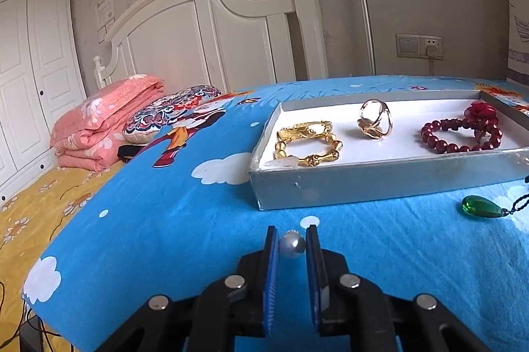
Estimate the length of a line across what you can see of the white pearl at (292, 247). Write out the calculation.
Physical size: about 1.5 cm
Opposite edges: (292, 230), (292, 258)
Size in pixels = 258 - 230 = 28 px
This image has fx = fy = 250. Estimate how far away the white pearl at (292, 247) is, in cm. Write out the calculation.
Depth = focal length * physical size / size in pixels = 250 * 1.5 / 28 = 13.4 cm
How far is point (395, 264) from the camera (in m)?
0.120
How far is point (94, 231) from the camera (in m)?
0.181
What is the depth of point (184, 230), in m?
0.170
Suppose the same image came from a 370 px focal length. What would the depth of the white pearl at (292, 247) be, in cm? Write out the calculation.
Depth = focal length * physical size / size in pixels = 370 * 1.5 / 28 = 19.8 cm
